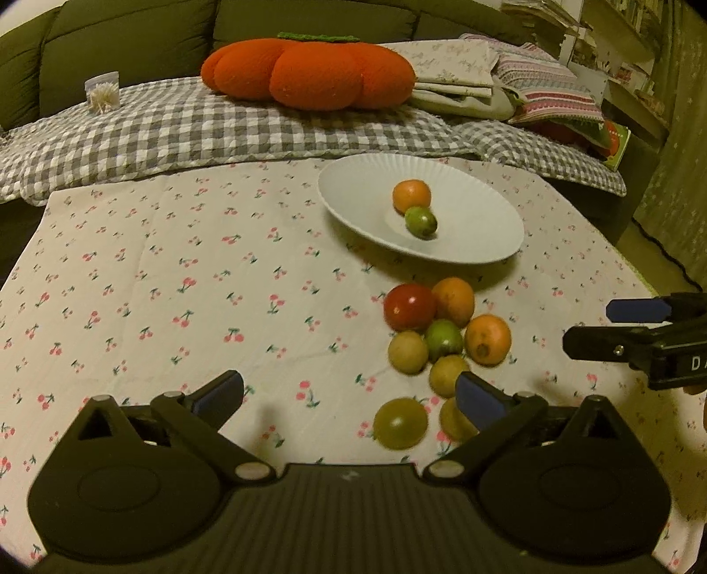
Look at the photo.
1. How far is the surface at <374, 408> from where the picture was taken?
190 millimetres
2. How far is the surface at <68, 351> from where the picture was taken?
177 millimetres
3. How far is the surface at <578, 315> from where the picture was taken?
271 millimetres
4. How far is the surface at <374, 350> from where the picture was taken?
219 millimetres
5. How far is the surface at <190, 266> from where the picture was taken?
257 millimetres
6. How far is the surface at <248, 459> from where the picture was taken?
64 millimetres
